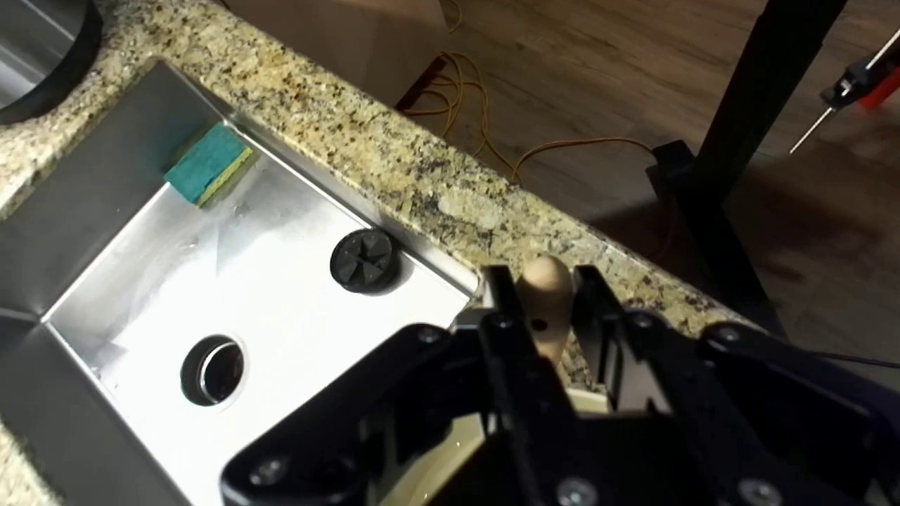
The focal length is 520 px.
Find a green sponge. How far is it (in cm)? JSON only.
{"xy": [209, 164], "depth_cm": 73.0}
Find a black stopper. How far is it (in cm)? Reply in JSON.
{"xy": [364, 260], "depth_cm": 63.0}
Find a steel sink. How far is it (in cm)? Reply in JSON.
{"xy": [296, 338], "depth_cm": 64.8}
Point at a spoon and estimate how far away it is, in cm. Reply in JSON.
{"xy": [546, 289], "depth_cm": 16.1}
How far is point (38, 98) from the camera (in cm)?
60.7
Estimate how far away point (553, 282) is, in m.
0.161
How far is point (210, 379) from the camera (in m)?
0.665
